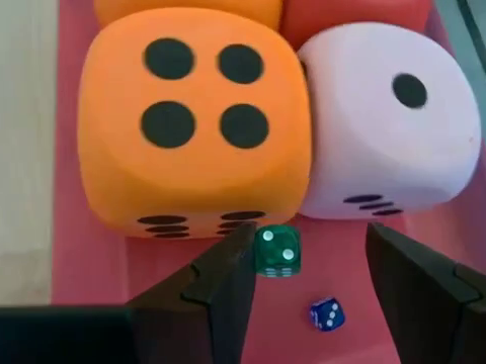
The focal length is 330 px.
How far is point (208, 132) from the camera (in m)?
0.114
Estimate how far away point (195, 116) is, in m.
0.114
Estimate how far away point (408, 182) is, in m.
0.136
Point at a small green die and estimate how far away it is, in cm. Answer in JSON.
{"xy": [278, 251], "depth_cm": 10.2}
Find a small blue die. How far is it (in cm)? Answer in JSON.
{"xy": [326, 313], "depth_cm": 17.4}
